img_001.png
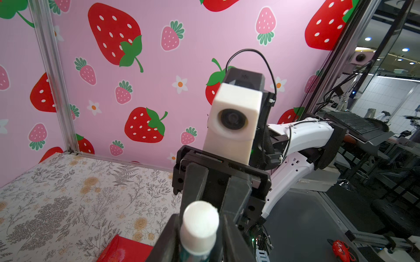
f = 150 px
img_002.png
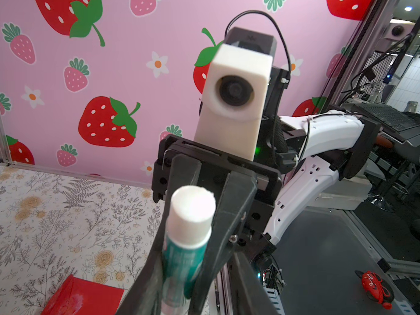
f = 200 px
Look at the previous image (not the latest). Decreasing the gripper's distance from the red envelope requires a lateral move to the left.
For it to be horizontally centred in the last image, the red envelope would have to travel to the right.
